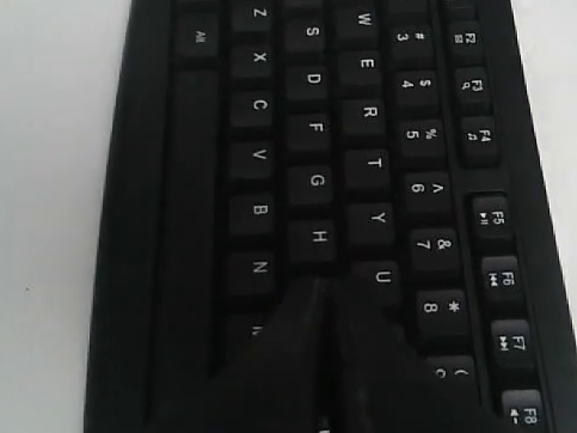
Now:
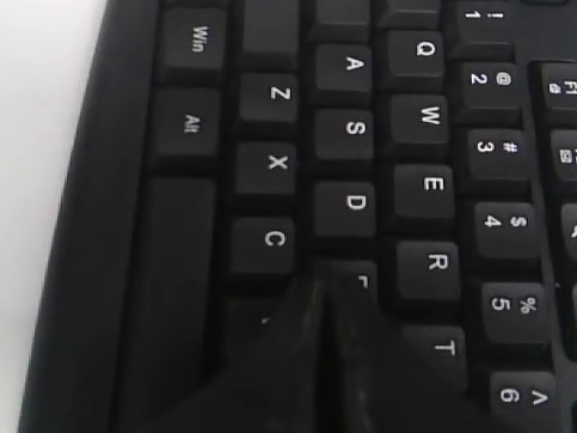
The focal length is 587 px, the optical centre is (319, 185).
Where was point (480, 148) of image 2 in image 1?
[399, 37]
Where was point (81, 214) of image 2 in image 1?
[132, 99]
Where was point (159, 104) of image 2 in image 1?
[178, 25]
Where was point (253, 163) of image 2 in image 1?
[243, 57]
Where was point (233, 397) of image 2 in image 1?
on the gripper
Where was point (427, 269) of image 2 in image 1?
[363, 115]
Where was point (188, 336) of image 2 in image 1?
[206, 164]
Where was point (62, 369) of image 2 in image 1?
[127, 190]
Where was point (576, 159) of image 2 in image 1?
[466, 39]
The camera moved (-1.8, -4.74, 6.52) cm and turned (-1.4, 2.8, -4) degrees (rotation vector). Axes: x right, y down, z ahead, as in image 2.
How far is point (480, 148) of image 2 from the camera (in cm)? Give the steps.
Same point in image 1: (399, 37)
Lens distortion: small
Corrected for the turn = (399, 37) rotated by (1.4, -2.8, 4) degrees = (381, 28)
Shift in y = 28 - 148 = -120 px
Pixels from centre = 28 - 185 = -157 px
Depth = (focal length * move down - pixels from centre * move ahead) / shift = (587 * (-4.74) - (-157) * 6.52) / (-120) = (-2782.38 - (-1023.64)) / (-120) = -1758.74 / (-120) = 14.7 cm
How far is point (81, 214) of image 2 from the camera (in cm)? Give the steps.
Same point in image 1: (132, 99)
Lens distortion: small
Corrected for the turn = (132, 99) rotated by (1.4, -2.8, 4) degrees = (106, 69)
Shift in y = 69 - 214 = -145 px
Pixels from centre = 69 - 185 = -116 px
Depth = (focal length * move down - pixels from centre * move ahead) / shift = (587 * (-4.74) - (-116) * 6.52) / (-145) = (-2782.38 - (-756.32)) / (-145) = -2026.06 / (-145) = 14.0 cm
